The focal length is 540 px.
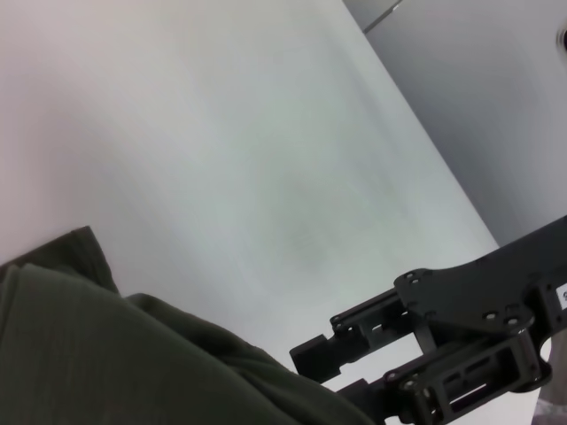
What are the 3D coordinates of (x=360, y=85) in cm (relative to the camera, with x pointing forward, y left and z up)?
(51.5, -7.8, 12.4)

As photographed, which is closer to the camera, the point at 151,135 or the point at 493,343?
the point at 493,343

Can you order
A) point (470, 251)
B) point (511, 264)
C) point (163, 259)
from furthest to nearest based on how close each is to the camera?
point (470, 251)
point (163, 259)
point (511, 264)

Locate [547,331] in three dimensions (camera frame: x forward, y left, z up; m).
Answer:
(0.201, -0.100, -0.043)

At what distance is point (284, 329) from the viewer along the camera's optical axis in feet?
1.11

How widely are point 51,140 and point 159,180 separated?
63mm

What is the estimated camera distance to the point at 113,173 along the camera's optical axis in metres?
0.30

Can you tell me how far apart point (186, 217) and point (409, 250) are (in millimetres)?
220

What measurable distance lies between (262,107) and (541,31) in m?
0.28

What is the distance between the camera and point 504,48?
1.707 ft

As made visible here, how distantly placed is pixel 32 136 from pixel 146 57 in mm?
103

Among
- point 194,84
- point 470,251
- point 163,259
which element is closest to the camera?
point 163,259

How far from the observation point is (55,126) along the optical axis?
0.29 m

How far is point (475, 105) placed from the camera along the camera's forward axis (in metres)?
0.56

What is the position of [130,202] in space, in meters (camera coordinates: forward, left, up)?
(0.302, 0.082, 0.008)

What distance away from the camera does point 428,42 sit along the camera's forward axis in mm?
554

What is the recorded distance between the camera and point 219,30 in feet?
1.35

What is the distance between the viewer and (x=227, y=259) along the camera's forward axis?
331mm

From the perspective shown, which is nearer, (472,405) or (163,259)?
(472,405)

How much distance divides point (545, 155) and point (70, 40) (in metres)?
0.46

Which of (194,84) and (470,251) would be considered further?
(470,251)

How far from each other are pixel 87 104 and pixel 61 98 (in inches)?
0.56

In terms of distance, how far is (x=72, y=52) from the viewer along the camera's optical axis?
1.035 feet
